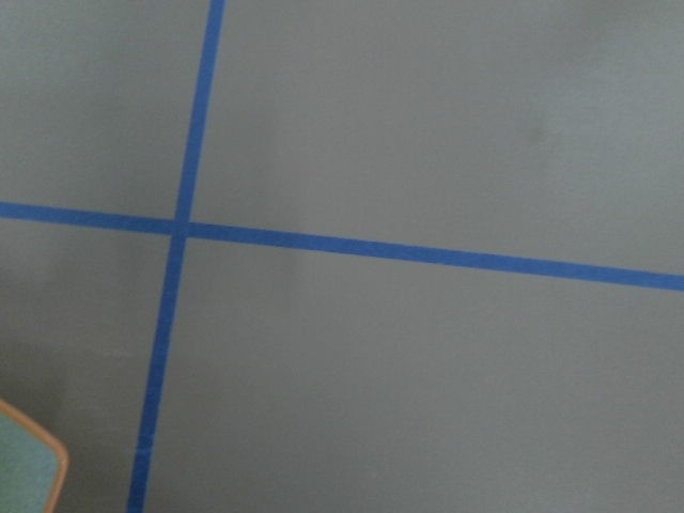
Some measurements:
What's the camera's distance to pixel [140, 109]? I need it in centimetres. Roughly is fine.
33

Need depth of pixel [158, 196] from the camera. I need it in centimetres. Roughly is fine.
32

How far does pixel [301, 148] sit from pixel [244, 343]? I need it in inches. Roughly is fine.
5

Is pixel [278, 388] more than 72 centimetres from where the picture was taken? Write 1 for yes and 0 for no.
0

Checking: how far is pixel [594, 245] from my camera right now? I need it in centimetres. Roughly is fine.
32

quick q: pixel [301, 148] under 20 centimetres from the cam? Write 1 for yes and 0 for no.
0

